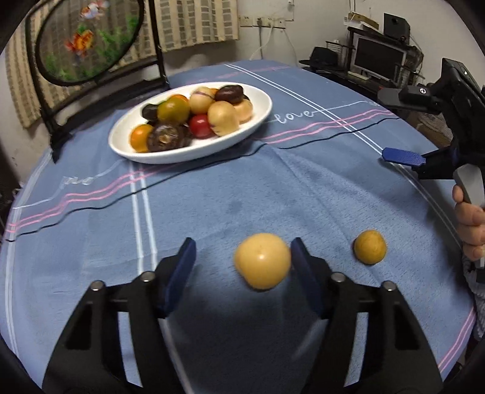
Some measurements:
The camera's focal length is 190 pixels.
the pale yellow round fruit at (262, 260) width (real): 34 mm
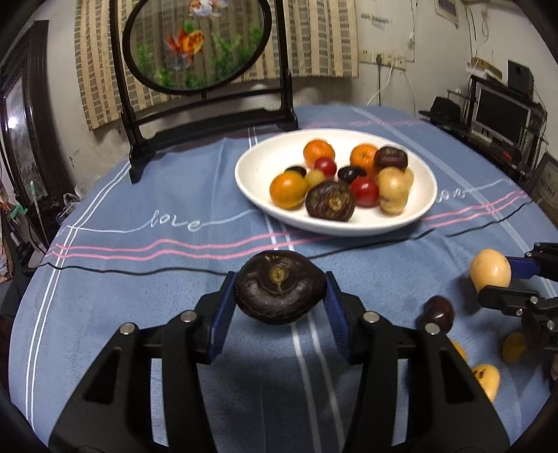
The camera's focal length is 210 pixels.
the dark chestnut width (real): 44 mm
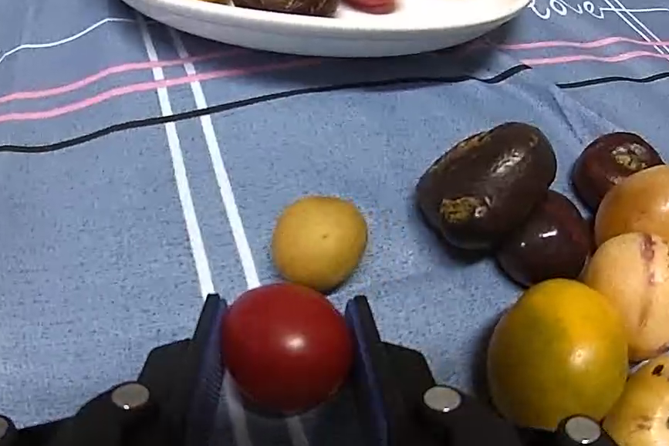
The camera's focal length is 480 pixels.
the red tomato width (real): 28 mm
